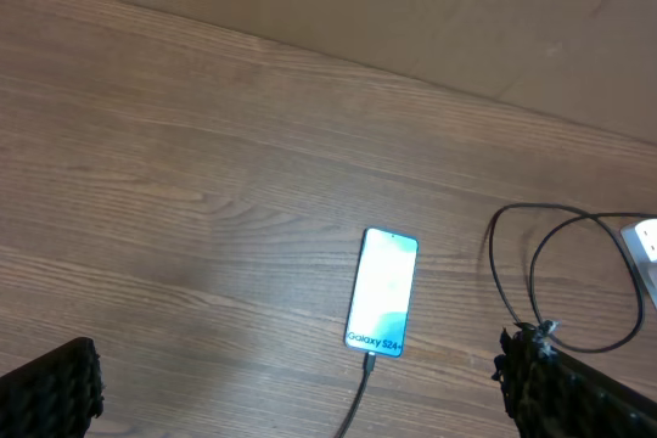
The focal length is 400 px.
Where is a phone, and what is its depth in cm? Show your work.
Location: (377, 323)
Opposite edges: (372, 350), (395, 233)
Size in the image = √((395 − 372)² + (350 − 233)²) = 119 px
True size ≈ 15.5 cm
Depth = focal length × true size / size in the image = 400 × 15.5 / 119 = 52.1 cm
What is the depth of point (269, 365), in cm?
48.0
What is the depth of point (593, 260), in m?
0.578
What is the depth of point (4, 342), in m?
0.444
